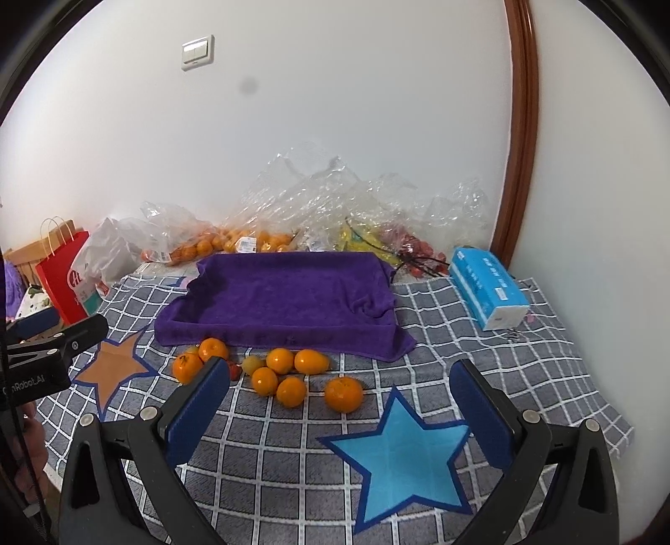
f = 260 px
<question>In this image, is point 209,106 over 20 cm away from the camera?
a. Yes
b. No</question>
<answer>a</answer>
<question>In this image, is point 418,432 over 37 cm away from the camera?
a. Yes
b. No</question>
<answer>b</answer>
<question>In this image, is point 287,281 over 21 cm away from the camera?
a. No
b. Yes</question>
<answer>b</answer>
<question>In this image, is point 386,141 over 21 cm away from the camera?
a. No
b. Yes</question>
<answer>b</answer>
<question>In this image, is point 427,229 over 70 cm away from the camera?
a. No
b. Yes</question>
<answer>a</answer>
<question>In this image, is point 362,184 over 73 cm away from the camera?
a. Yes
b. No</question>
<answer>b</answer>
